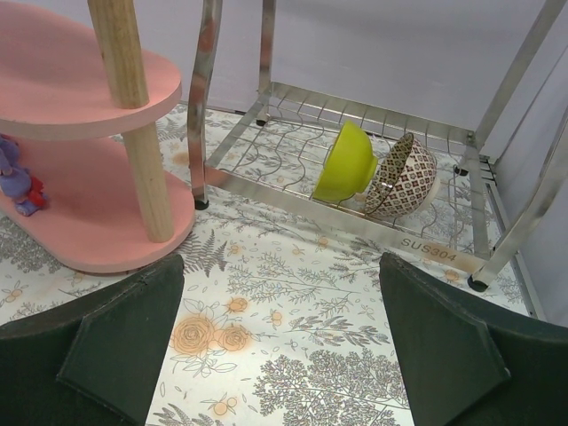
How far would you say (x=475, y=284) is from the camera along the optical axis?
0.43 metres

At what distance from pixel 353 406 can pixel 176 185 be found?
340 mm

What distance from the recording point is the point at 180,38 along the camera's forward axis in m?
0.67

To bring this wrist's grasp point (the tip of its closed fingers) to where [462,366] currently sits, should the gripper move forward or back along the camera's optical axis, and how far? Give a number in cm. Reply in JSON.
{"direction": "back", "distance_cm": 7.1}

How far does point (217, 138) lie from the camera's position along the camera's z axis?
2.081 feet

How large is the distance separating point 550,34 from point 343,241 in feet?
1.55

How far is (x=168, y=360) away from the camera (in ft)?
1.09

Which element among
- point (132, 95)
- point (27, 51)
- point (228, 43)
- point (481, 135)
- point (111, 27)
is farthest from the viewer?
point (228, 43)

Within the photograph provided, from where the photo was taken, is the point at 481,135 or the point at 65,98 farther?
the point at 481,135

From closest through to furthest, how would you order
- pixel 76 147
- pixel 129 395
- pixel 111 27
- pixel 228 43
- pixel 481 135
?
pixel 129 395 → pixel 111 27 → pixel 76 147 → pixel 481 135 → pixel 228 43

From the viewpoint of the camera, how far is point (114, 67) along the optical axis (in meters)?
0.26

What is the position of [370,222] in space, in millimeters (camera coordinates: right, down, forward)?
(102, 6, 414)

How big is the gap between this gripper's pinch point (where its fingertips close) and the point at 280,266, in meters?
0.28

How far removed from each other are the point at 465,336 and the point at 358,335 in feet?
1.03

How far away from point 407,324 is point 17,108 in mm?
316

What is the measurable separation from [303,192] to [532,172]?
37.3cm

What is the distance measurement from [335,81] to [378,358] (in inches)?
20.61

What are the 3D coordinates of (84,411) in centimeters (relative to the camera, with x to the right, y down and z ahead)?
(-4.5, 4.4, 7.8)

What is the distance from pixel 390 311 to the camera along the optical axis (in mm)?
133

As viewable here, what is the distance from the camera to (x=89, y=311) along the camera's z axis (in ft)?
0.27

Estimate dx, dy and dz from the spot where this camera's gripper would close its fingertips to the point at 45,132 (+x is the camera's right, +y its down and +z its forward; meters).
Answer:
(-0.178, -0.083, 0.110)

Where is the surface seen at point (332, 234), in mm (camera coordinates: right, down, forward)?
(65, 24, 476)

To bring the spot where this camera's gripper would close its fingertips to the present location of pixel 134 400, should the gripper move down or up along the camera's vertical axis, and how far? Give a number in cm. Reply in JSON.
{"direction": "down", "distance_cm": 3.5}

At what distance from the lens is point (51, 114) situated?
265 mm

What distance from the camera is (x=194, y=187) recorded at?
1.520 ft

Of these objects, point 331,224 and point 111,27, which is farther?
point 331,224

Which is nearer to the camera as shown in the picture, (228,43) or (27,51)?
(27,51)
